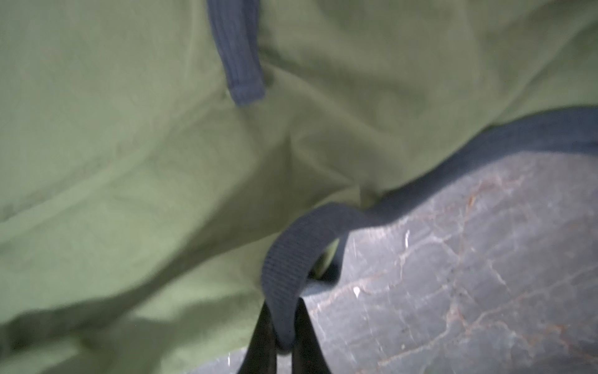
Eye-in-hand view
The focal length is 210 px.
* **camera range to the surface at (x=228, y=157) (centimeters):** 12.0
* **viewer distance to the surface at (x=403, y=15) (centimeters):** 10.3
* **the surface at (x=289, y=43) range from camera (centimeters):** 10.4
